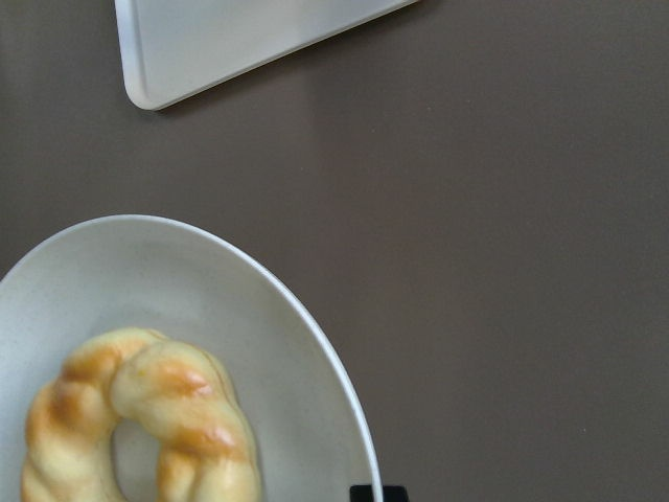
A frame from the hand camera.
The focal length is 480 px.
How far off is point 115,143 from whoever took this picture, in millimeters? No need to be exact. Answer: Depth: 447 millimeters.
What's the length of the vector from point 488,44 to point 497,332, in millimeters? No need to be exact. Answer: I'd say 185 millimeters.
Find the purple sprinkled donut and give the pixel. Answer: There isn't a purple sprinkled donut in this view.
